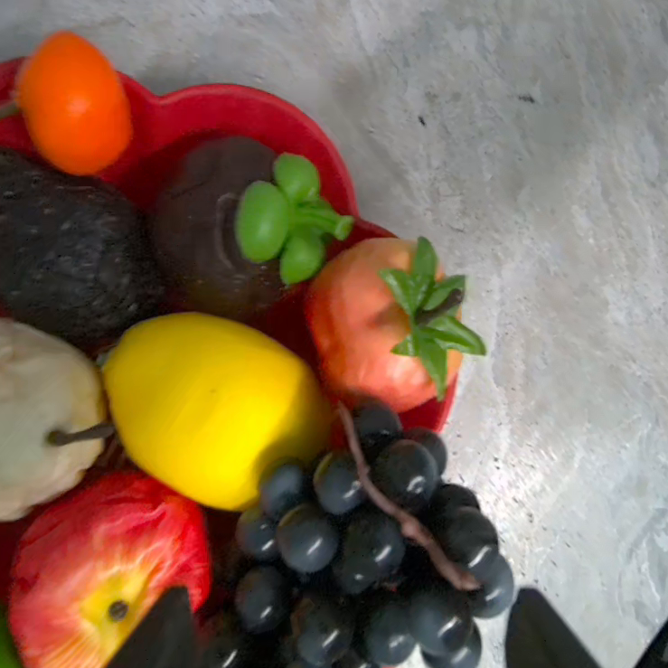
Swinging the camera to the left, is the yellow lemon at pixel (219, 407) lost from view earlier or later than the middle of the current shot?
later
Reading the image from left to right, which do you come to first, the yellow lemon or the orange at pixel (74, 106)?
the orange
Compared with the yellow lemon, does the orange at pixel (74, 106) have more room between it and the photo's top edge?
no
